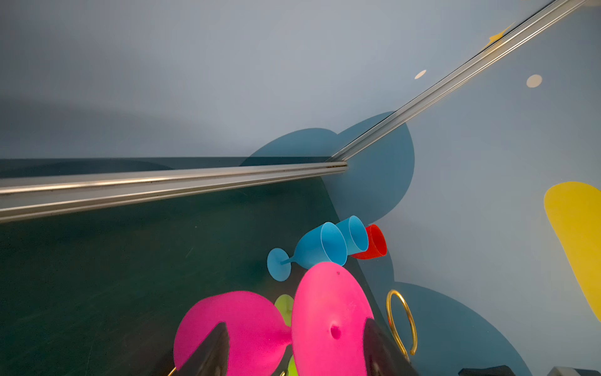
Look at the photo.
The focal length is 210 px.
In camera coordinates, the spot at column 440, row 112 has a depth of 603 millimetres.
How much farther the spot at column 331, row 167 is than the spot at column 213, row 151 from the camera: 318 millimetres.
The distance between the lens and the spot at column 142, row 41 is 173 millimetres.
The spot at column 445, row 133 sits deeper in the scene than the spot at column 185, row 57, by 405 millimetres.
